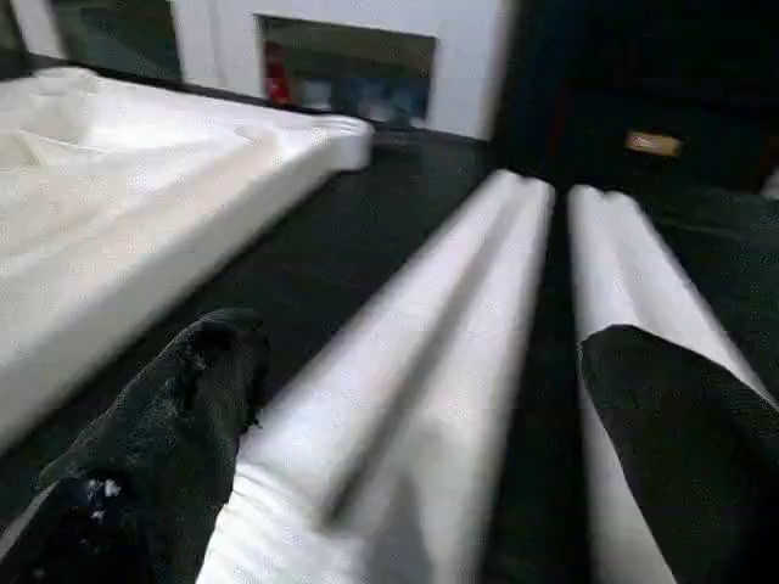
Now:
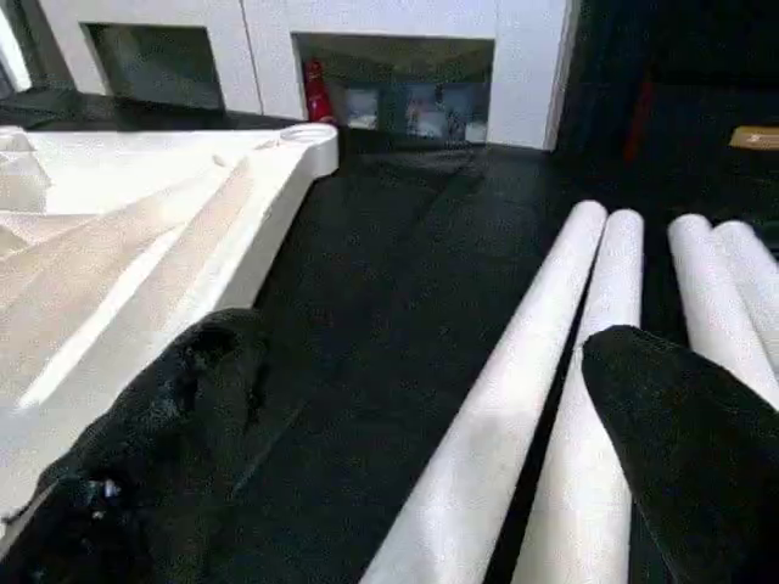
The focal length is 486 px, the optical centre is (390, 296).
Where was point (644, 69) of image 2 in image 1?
[561, 77]
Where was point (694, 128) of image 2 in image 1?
[600, 130]
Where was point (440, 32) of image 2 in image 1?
[391, 27]
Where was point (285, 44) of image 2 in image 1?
[249, 26]
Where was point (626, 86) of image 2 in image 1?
[546, 90]
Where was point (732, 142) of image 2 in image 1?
[625, 145]
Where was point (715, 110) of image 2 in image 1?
[616, 115]
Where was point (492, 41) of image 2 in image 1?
[435, 40]
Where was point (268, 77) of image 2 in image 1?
[230, 56]
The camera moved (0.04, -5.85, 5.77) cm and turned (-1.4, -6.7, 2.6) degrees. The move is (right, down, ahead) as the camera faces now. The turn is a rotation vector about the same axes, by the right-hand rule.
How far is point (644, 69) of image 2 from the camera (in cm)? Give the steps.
Match in image 1: (561, 77)
Lens distortion: small
Corrected for the turn = (561, 77) rotated by (1.4, 6.7, -2.6) degrees = (619, 42)
Parallax in y = 42 - 69 = -27 px
Pixels from centre = 42 - 296 = -254 px
Depth = (focal length * move down - pixels from centre * move ahead) / parallax = (486 * (-5.85) - (-254) * 5.77) / (-27) = (-2843.1 - (-1465.58)) / (-27) = -1377.52 / (-27) = 51.0 cm
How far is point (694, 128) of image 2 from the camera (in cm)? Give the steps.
Match in image 1: (600, 130)
Lens distortion: small
Corrected for the turn = (600, 130) rotated by (1.4, 6.7, -2.6) degrees = (665, 95)
Parallax in y = 95 - 128 = -33 px
Pixels from centre = 95 - 296 = -201 px
Depth = (focal length * move down - pixels from centre * move ahead) / parallax = (486 * (-5.85) - (-201) * 5.77) / (-33) = (-2843.1 - (-1159.77)) / (-33) = -1683.33 / (-33) = 51.0 cm
